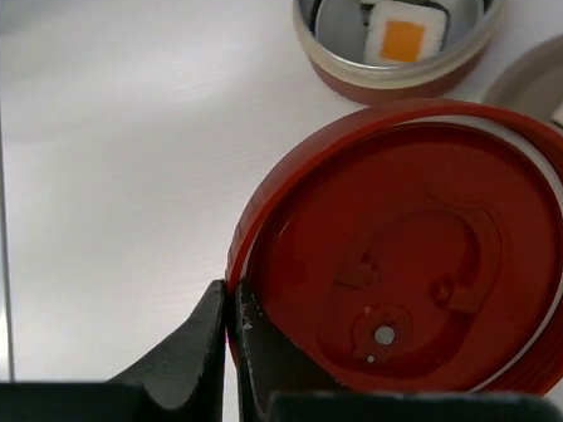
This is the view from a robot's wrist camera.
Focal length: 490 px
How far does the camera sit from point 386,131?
13.9 cm.
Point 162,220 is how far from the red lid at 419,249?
Looks like 21.2 cm.
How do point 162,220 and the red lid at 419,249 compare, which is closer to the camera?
The red lid at 419,249 is closest.
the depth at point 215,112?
The camera is 33.4 cm from point 215,112.
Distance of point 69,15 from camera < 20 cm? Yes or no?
No
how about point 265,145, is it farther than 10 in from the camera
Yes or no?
Yes
